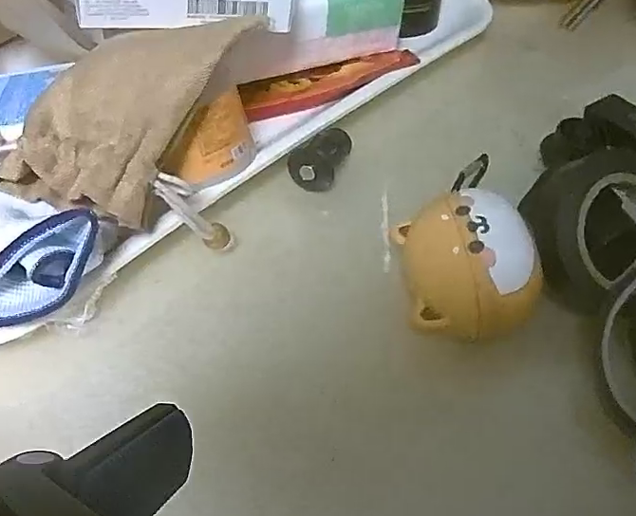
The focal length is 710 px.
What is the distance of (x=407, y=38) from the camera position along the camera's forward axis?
1.513 feet

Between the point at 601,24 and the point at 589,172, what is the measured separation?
284 mm

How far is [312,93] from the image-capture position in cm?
40.0

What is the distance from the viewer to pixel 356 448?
26.1cm

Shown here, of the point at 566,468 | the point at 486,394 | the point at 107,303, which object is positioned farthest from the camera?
the point at 107,303

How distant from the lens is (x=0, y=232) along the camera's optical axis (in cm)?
26.3

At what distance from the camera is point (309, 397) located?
0.278m

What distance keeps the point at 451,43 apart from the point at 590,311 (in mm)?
219

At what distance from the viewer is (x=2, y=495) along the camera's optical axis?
3.39 inches

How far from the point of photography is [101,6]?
32.9 centimetres

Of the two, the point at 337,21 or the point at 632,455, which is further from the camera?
the point at 337,21

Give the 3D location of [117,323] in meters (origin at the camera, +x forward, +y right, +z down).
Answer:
(0.305, -0.090, 0.029)

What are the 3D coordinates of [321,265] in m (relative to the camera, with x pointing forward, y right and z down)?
(0.328, 0.001, 0.003)

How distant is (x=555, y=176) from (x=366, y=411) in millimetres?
126

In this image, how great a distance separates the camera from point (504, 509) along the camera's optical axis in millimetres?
240

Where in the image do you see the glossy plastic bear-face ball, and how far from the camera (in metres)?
(471, 265), 0.268 metres

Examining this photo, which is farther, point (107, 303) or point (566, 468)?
point (107, 303)

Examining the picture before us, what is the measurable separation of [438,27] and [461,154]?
136 millimetres
